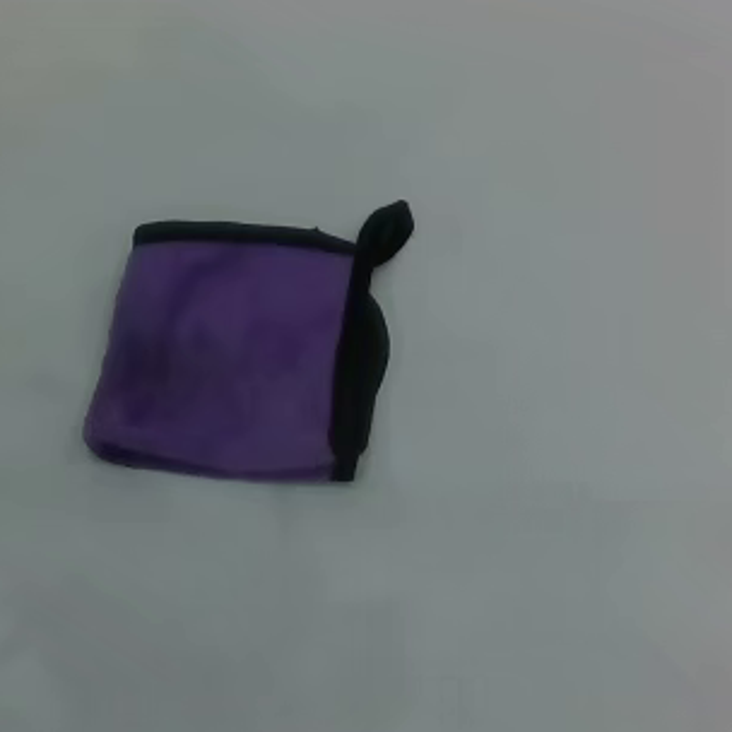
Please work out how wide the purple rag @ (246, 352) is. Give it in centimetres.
11.4 cm
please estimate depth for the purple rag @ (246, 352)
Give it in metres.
0.594 m
